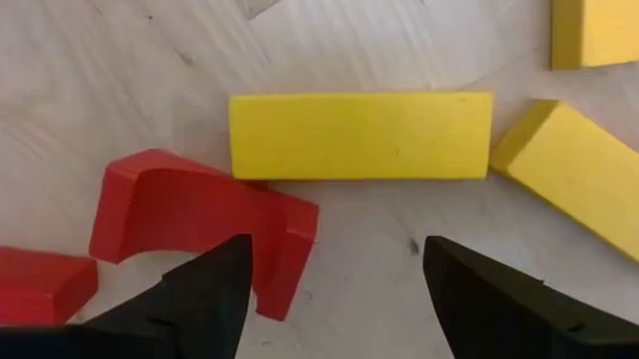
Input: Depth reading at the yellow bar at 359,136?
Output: 4.3 inches
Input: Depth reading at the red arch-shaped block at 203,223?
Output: 4.7 inches
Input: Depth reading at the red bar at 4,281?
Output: 4.8 inches
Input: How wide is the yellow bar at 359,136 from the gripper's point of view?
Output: 1.0 inches
